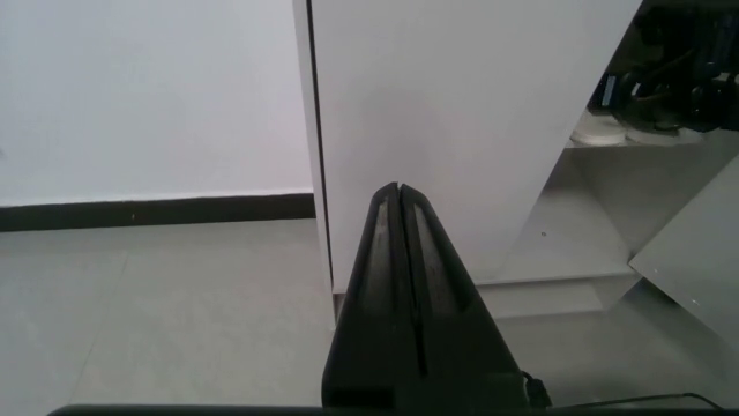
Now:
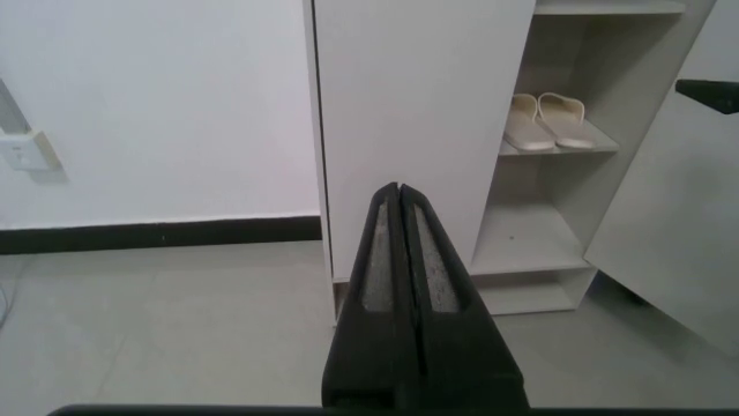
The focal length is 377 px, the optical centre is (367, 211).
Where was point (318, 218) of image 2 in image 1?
[313, 201]
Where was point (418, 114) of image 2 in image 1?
[456, 107]
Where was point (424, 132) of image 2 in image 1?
[461, 130]
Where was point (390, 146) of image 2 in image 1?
[412, 148]
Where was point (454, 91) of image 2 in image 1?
[513, 75]
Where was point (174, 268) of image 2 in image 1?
[148, 253]
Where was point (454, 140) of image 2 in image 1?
[502, 140]
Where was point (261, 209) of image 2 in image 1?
[246, 186]
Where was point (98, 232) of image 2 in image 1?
[54, 210]
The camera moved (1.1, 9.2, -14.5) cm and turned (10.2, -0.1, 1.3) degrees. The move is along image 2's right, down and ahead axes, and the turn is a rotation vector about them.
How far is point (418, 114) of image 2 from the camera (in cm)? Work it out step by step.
Match in image 1: (456, 107)
Lens distortion: small
Without the rotation = (456, 107) rotated by (-10.2, 0.1, -1.3) degrees = (452, 175)
Disparity in y = 175 - 114 = 61 px
Pixels from centre = 175 - 211 = -36 px
Depth = (focal length × move down - pixels from centre × move ahead) / disparity = (377 × 9.2 - (-36) × (-14.5)) / 61 = (3468.4 - 522) / 61 = 2946.4 / 61 = 48.3 cm
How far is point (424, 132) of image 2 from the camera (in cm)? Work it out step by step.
Match in image 1: (461, 130)
Lens distortion: small
Without the rotation = (461, 130) rotated by (-10.2, 0.1, -1.3) degrees = (459, 196)
Disparity in y = 196 - 132 = 64 px
Pixels from centre = 196 - 211 = -15 px
Depth = (focal length × move down - pixels from centre × move ahead) / disparity = (377 × 9.2 - (-15) × (-14.5)) / 64 = (3468.4 - 217.5) / 64 = 3250.9 / 64 = 50.8 cm
